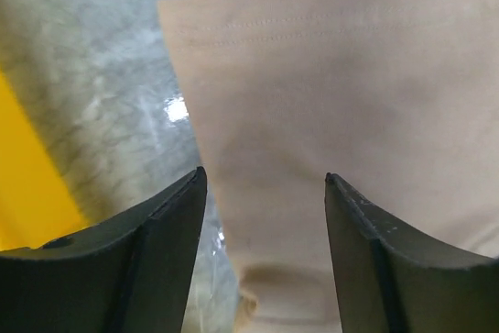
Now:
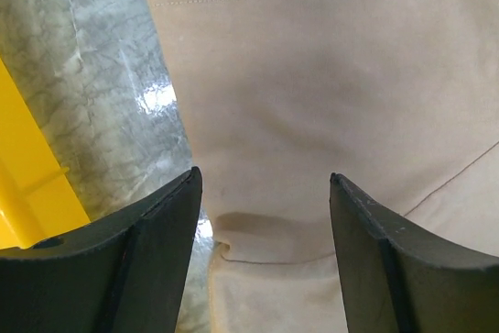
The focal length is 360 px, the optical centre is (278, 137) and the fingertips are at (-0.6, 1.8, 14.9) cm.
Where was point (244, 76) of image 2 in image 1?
[269, 121]
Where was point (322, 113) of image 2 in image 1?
[353, 158]
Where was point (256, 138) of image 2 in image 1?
[283, 185]
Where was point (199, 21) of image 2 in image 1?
[220, 65]
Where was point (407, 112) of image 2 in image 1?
[448, 155]
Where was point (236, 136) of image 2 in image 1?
[261, 183]
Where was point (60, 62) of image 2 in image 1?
[79, 110]
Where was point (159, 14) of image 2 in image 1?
[179, 58]
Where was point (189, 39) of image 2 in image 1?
[211, 84]
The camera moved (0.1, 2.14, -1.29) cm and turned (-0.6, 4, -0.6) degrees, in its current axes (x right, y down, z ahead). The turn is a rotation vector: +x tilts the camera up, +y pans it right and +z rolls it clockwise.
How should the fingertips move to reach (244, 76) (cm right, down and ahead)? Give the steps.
Match in image 1: (269, 121)
Lens distortion: small
Without the rotation = (269, 121) rotated by (0.6, -4, 0.6) degrees = (244, 117)
Disparity in y = 117 - 76 = 41 px
Pixels from centre = 117 - 137 = -20 px
Depth = (focal length * move down - pixels from centre * move ahead) / disparity = (360 * 2.14 - (-20) * (-1.29)) / 41 = (770.4 - 25.8) / 41 = 744.6 / 41 = 18.2 cm
Right of the camera = (x - centre x) * depth / focal length = (244 - 278) * 18.2 / 360 = -1.7 cm
Down from the camera = (y - centre y) * depth / focal length = (76 - 137) * 18.2 / 360 = -3.1 cm
Offset = (right, down, depth) - fingertips = (-1.7, -3.1, 18.2) - (-0.6, 1.8, 14.9) = (-1.1, -4.9, 3.3) cm
Between the fingers? no
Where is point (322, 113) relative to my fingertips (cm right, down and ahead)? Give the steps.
Match in image 1: (353, 158)
Lens distortion: small
Without the rotation = (353, 158) rotated by (0.6, -4, 0.6) degrees = (327, 155)
Disparity in y = 155 - 113 = 42 px
Pixels from centre = 155 - 137 = 18 px
Depth = (focal length * move down - pixels from centre * move ahead) / disparity = (360 * 2.14 - 18 * (-1.29)) / 42 = (770.4 - (-23.22)) / 42 = 793.62 / 42 = 18.9 cm
Right of the camera = (x - centre x) * depth / focal length = (322 - 278) * 18.9 / 360 = 2.3 cm
Down from the camera = (y - centre y) * depth / focal length = (113 - 137) * 18.9 / 360 = -1.3 cm
Offset = (right, down, depth) - fingertips = (2.3, -1.3, 18.9) - (-0.6, 1.8, 14.9) = (2.9, -3.1, 4.0) cm
Between the fingers? no
